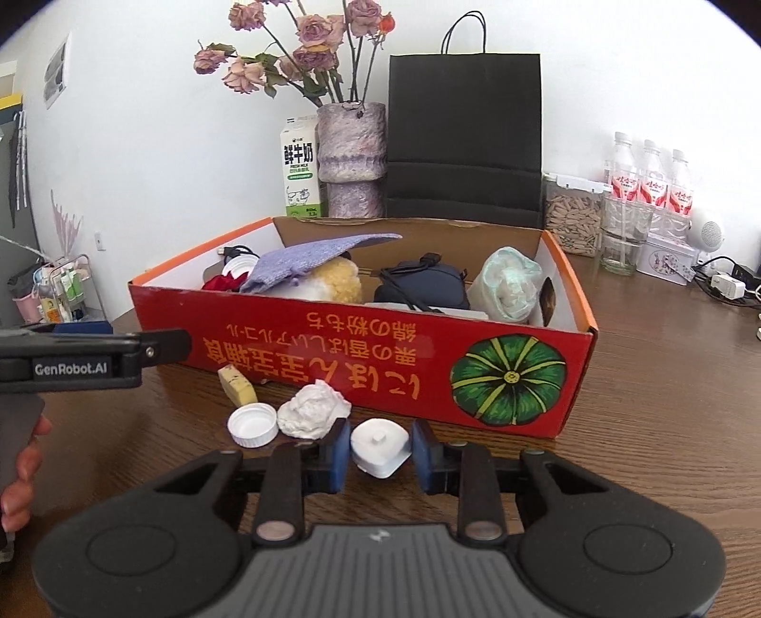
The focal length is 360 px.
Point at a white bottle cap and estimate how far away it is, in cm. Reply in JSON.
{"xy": [253, 425], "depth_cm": 19.0}
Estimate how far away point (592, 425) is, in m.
0.189
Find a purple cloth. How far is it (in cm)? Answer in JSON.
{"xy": [313, 256], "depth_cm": 25.6}
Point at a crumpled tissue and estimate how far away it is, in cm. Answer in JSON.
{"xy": [312, 414], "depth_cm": 18.6}
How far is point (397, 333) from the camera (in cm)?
17.4
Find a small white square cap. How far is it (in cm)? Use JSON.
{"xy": [381, 449], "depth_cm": 13.8}
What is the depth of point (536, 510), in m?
0.068
